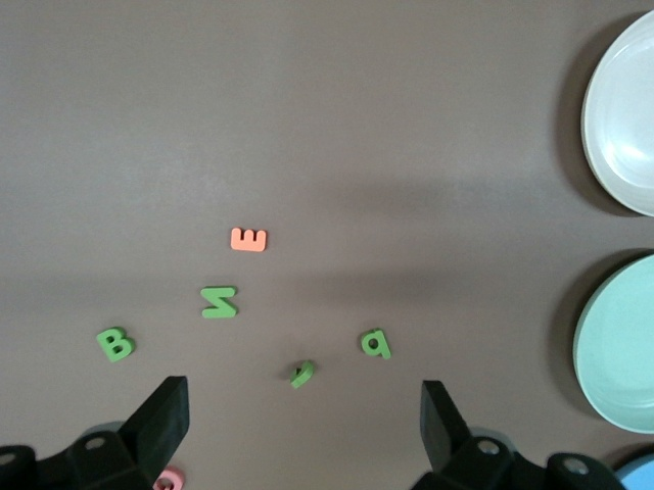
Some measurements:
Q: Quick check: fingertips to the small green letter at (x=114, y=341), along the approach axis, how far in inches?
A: 8.2 inches more.
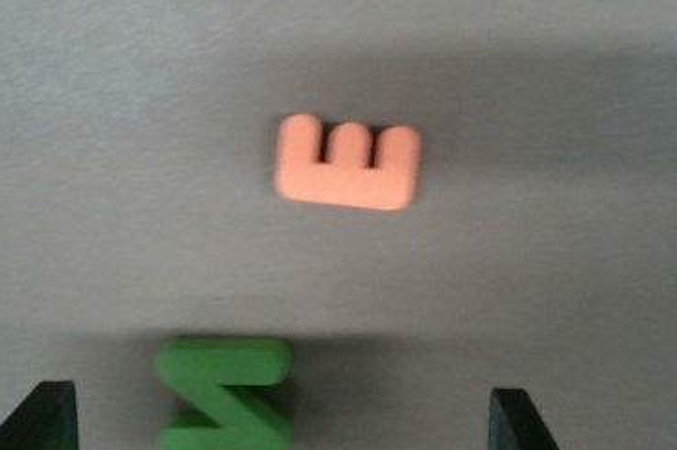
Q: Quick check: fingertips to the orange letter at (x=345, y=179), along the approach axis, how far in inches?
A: 0.4 inches more.
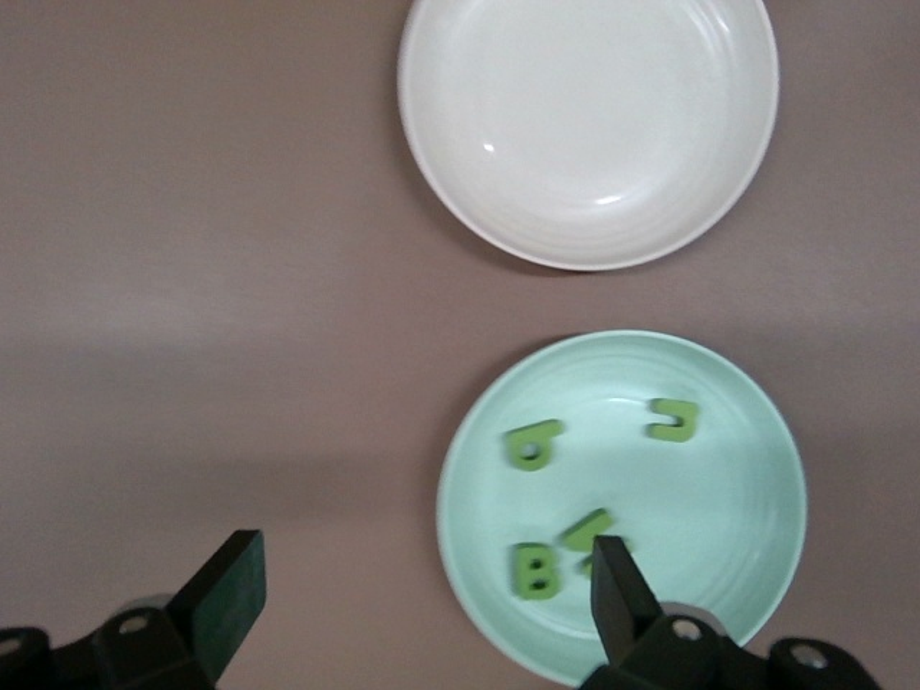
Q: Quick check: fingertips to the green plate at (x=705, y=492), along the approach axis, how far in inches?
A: 5.9 inches more.
